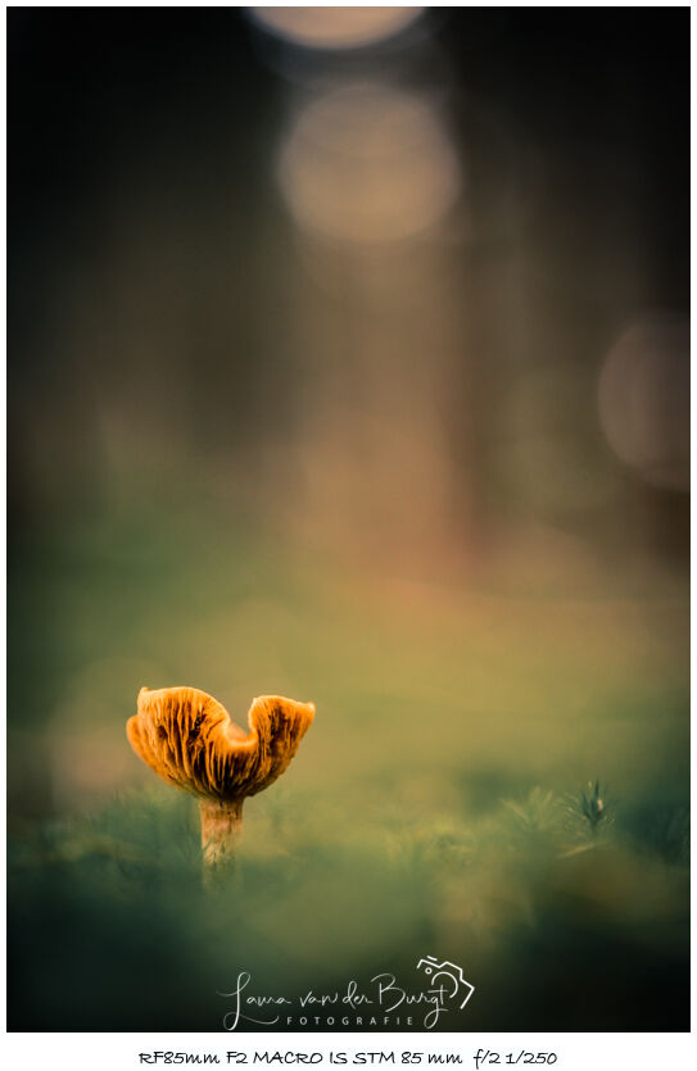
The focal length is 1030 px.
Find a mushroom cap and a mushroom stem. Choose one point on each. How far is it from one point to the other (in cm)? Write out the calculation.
Mushroom cap: pixel (216, 740), depth ≈ 16.4 cm
Mushroom stem: pixel (220, 830), depth ≈ 17.5 cm
Difference in the image plane ≈ 1.7 cm
Depth difference = 17.5 − 16.4 = 1.1 cm
Straight-line distance = √(difference in the image plane² + depth difference²) = √(1.7² + 1.1²) = 2.0 cm
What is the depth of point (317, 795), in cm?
18.0
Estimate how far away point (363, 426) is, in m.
0.184
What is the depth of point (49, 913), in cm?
17.9
